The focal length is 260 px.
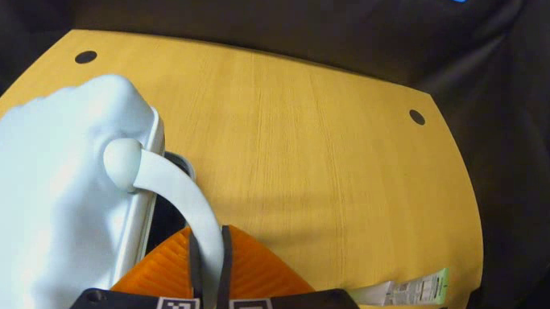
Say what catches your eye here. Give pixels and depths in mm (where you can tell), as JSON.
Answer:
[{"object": "wooden table", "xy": [315, 152], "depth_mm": 456}, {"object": "small pale blue suitcase", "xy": [47, 224]}]

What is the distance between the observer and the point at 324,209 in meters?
0.395

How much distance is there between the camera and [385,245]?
382 mm

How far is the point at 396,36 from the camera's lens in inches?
21.87

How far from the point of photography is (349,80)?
61.6 centimetres

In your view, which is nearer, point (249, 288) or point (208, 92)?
point (249, 288)

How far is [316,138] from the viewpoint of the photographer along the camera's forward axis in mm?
477

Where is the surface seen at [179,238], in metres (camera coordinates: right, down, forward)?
(-0.046, 0.051, 0.121)

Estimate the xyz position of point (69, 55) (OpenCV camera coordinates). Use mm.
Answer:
(-473, -257, 418)

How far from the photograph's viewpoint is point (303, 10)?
49.3 centimetres

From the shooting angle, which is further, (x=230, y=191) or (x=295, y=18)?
(x=295, y=18)

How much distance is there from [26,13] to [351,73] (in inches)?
36.43

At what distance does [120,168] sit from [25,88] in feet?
1.685

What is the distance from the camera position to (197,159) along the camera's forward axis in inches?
14.84

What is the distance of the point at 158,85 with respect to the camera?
0.444 meters

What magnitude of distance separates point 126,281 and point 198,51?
57.3cm

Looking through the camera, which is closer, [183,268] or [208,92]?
[183,268]

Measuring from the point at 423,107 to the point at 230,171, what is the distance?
60.1 centimetres
